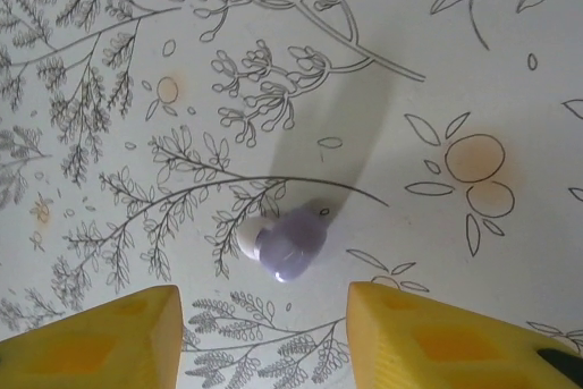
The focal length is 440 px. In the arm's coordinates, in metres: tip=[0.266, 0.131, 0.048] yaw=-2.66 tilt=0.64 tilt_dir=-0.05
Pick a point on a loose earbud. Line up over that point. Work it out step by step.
Loose earbud: pixel (288, 244)
Going straight down, the gripper lands at: (322, 259)
Offset right in the image: about -0.006 m
Offset up in the image: about 0.005 m
Image right, in the arm's axes = (cos(yaw), sin(yaw)) = (cos(-2.66), sin(-2.66)) = (-0.886, -0.463)
Image up, in the arm's axes = (-sin(yaw), cos(yaw)) = (0.463, -0.886)
Move = offset right * image right + offset up * image up = -0.006 * (-0.886, -0.463) + 0.005 * (0.463, -0.886) = (0.008, -0.002) m
New position = tip + move = (0.266, 0.131) + (0.008, -0.002) = (0.274, 0.129) m
Distance to move = sqrt(0.008^2 + (-0.002)^2) = 0.008 m
Lined up before the move (within 0.02 m)? 0.008 < 0.02, so yes
